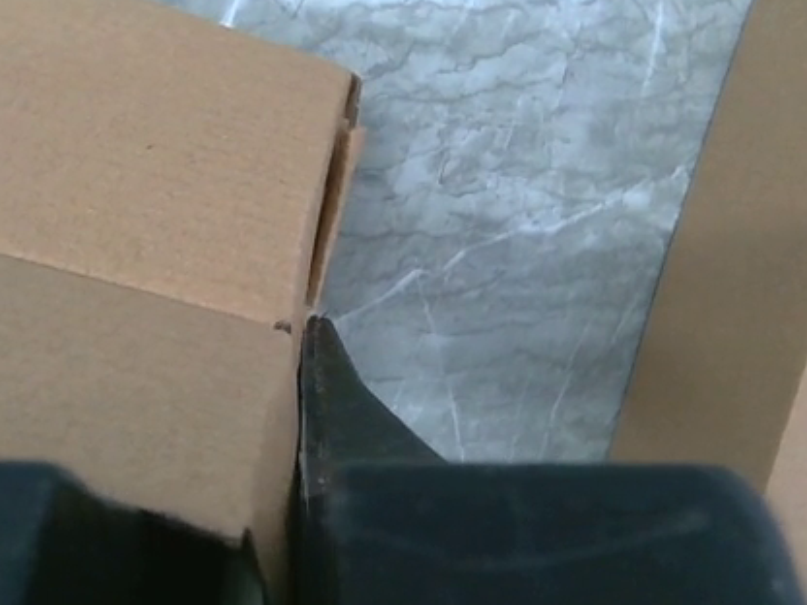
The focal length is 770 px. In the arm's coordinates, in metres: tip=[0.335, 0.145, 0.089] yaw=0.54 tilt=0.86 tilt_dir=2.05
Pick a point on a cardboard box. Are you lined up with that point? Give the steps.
Cardboard box: at (782, 371)
Spot straight below the gripper: (290, 298)
Offset right in the image ~ 0.117 m
Offset up in the image ~ -0.013 m
Image right, in the arm's axes = (cos(yaw), sin(yaw)) = (cos(0.54), sin(0.54)) = (0.858, 0.514)
Image up, in the arm's axes = (-sin(yaw), cos(yaw)) = (-0.514, 0.858)
Move = offset right * image right + offset up * image up = 0.117 * (0.858, 0.514) + (-0.013) * (-0.514, 0.858) = (0.107, 0.049) m
New position = tip + move = (0.335, 0.145) + (0.107, 0.049) = (0.442, 0.194) m
Length of the move = sqrt(0.107**2 + 0.049**2) = 0.118 m
Lined up (within 0.02 m)? 0.118 >= 0.02, so no
